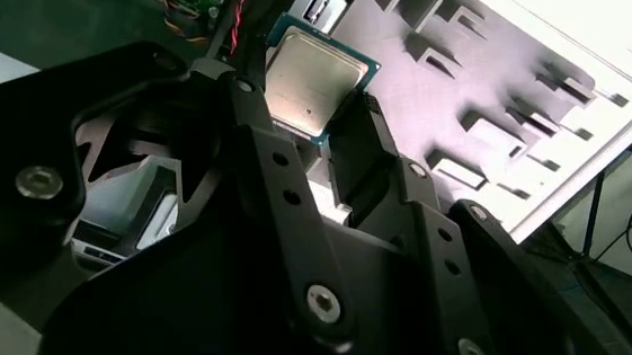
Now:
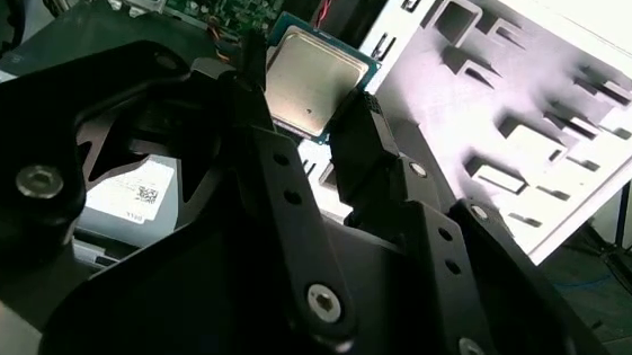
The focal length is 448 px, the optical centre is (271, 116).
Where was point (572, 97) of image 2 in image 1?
[535, 93]
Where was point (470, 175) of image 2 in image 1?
[430, 168]
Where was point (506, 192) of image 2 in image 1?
[466, 187]
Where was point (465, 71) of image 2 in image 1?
[426, 59]
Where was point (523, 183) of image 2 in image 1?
[483, 179]
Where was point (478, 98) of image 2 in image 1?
[440, 89]
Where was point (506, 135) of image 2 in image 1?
[467, 129]
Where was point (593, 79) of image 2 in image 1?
[555, 76]
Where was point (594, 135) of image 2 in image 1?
[553, 132]
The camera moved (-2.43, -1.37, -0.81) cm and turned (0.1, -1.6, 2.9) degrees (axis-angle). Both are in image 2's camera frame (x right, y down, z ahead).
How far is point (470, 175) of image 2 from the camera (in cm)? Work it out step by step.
Same point in image 1: (430, 168)
Lens distortion: small
Without the rotation = (430, 168) rotated by (-0.1, 1.6, -2.9) degrees = (447, 161)
Parallax in x = 447 - 470 = -23 px
Pixels from centre = 447 - 271 = 176 px
Depth = (focal length × move right - pixels from centre × move ahead) / parallax = (448 × (-2.43) - 176 × (-0.81)) / (-23) = (-1088.64 - (-142.56)) / (-23) = -946.08 / (-23) = 41.1 cm
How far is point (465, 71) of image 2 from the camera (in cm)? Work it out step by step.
Same point in image 1: (426, 59)
Lens distortion: small
Without the rotation = (426, 59) rotated by (-0.1, 1.6, -2.9) degrees = (437, 51)
Parallax in x = 437 - 465 = -28 px
Pixels from centre = 437 - 271 = 166 px
Depth = (focal length × move right - pixels from centre × move ahead) / parallax = (448 × (-2.43) - 166 × (-0.81)) / (-28) = (-1088.64 - (-134.46)) / (-28) = -954.18 / (-28) = 34.1 cm
